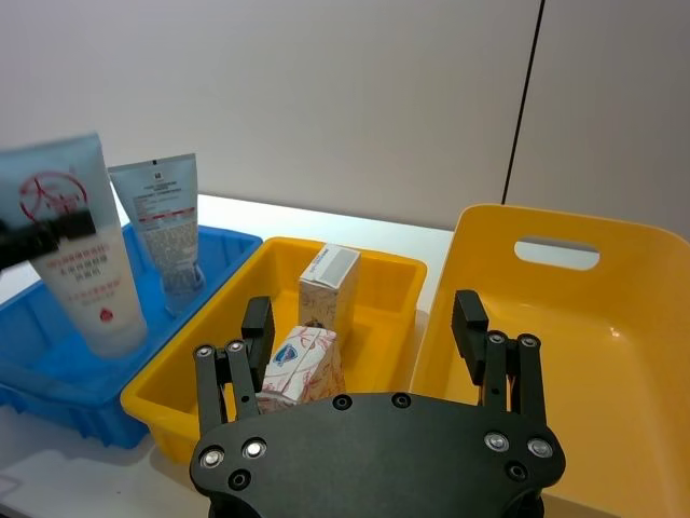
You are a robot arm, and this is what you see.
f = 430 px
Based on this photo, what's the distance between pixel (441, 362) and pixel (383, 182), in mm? 286 millimeters.
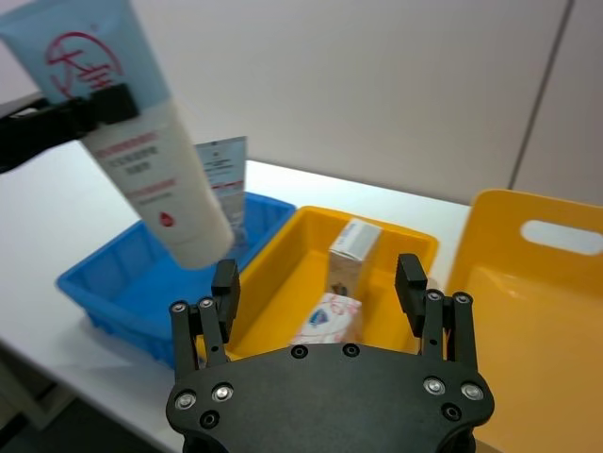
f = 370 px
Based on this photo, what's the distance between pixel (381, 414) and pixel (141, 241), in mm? 455 millimeters.
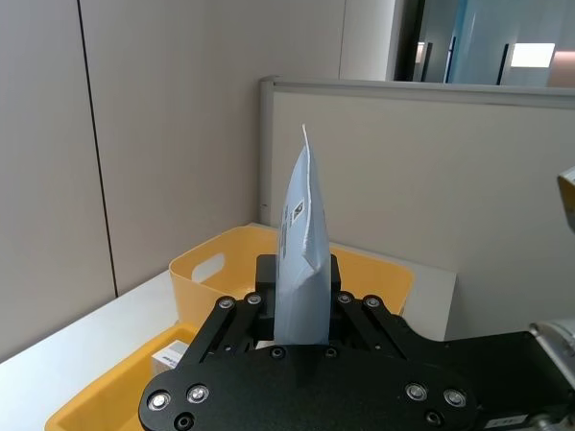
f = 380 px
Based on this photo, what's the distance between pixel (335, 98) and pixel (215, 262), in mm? 402 millimeters.
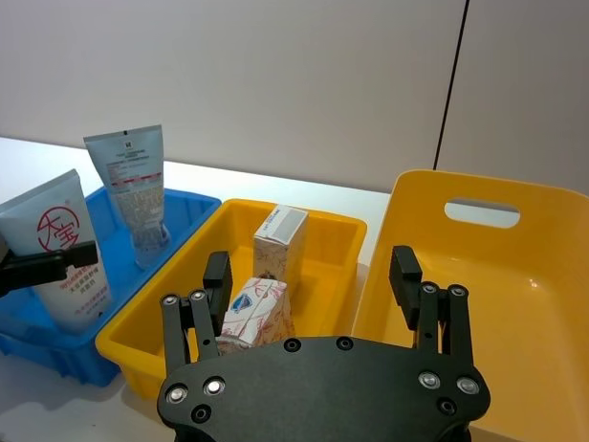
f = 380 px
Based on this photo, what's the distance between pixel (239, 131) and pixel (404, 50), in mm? 284 millimeters.
